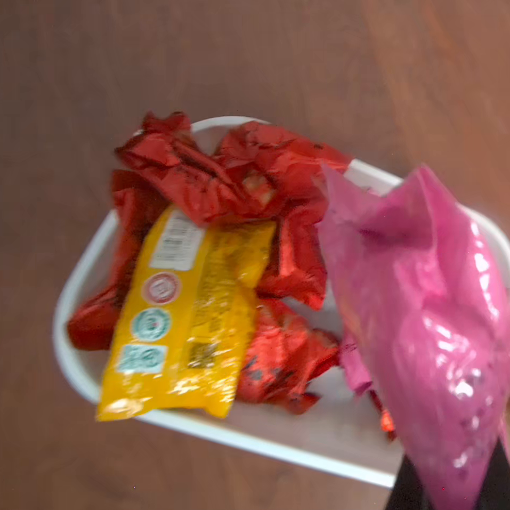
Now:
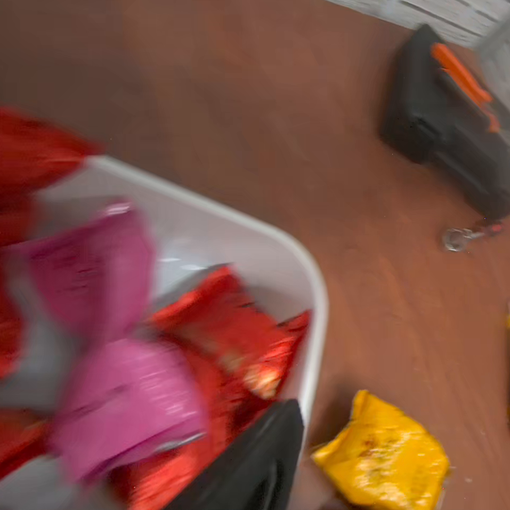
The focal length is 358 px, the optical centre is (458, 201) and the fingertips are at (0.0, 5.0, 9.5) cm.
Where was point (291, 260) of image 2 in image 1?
[491, 242]
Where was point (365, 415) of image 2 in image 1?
out of view
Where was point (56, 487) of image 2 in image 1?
[343, 387]
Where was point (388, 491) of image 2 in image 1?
out of view
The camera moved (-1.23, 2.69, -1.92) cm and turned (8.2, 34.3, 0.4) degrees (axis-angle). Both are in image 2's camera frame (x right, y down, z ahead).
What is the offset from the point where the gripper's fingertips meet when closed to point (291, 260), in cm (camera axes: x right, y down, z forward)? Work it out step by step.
Same point in image 1: (491, 242)
Lens distortion: small
Without the rotation = (491, 242) rotated by (-8.2, -34.3, -0.4) degrees = (257, 307)
Disparity in y = 307 - 260 = 47 px
Pixels from centre = 307 - 201 = 106 px
Depth = (focal length × move down - pixels from centre × move ahead) / disparity = (358 × 2.69 - 106 × (-1.92)) / 47 = (963.02 - (-203.52)) / 47 = 1166.54 / 47 = 24.8 cm
Right of the camera ≈ -11.6 cm
Down from the camera ≈ 3.9 cm
Offset = (right, down, depth) - fingertips = (-11.6, 3.9, 24.8) - (0.0, 5.0, 9.5) = (-11.6, -1.1, 15.3) cm
Would closing now pinch that exact spot? no
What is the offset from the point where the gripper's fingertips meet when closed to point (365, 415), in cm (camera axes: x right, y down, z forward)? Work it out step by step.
Same point in image 1: out of view, so can't triangulate
Depth by eye ≈ 27.1 cm
Right of the camera ≈ -7.0 cm
Down from the camera ≈ 15.2 cm
Offset = (right, down, depth) - fingertips = (-7.0, 15.2, 27.1) - (0.0, 5.0, 9.5) = (-7.0, 10.2, 17.6) cm
Would closing now pinch that exact spot? no
